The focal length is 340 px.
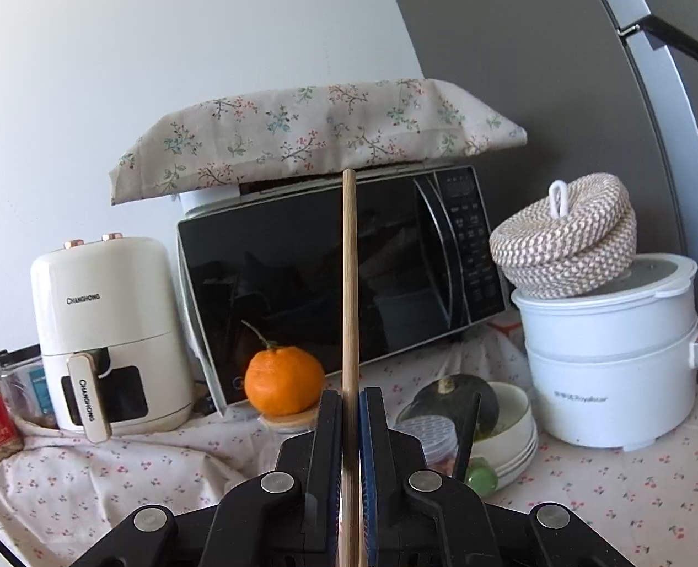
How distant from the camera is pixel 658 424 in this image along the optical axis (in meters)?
0.326

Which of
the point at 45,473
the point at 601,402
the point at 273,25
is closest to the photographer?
the point at 601,402

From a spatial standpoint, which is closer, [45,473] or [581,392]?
[581,392]

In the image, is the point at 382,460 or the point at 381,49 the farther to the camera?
the point at 381,49

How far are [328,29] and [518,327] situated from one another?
2.737 ft

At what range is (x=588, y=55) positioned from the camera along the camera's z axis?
504mm

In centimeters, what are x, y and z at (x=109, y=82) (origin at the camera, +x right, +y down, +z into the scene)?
(-54.3, -45.8, 73.0)

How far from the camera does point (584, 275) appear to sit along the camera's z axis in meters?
0.343

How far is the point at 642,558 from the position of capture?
202 millimetres

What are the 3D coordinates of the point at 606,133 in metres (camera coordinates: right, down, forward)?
(0.412, -0.242, 0.529)

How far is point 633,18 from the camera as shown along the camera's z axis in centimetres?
39.5

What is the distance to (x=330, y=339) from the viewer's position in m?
0.546

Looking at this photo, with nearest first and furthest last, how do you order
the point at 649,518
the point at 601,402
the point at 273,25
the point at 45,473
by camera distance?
the point at 649,518 < the point at 601,402 < the point at 45,473 < the point at 273,25

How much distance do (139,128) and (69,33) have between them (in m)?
0.373

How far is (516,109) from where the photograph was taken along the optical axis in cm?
69.7

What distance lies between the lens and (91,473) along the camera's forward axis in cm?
43.3

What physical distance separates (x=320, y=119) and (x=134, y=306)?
36.5 cm

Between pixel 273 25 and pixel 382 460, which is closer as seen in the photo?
pixel 382 460

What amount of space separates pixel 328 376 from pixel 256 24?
0.838 meters

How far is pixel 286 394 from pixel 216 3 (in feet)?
3.118

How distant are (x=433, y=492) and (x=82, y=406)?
514mm

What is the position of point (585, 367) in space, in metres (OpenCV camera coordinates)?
(0.237, 0.083, 0.355)

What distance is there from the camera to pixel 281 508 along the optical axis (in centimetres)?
7.1
